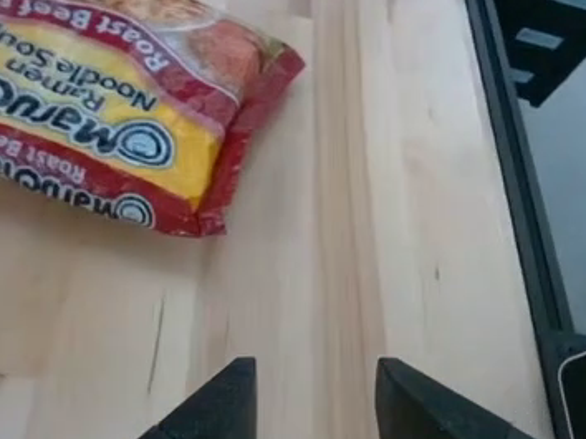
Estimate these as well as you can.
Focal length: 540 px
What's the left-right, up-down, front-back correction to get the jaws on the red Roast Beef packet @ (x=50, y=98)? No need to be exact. Left by 87 millimetres, up by 53 millimetres, forward by 100 millimetres
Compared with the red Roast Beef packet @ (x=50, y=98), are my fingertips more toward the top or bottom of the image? Bottom
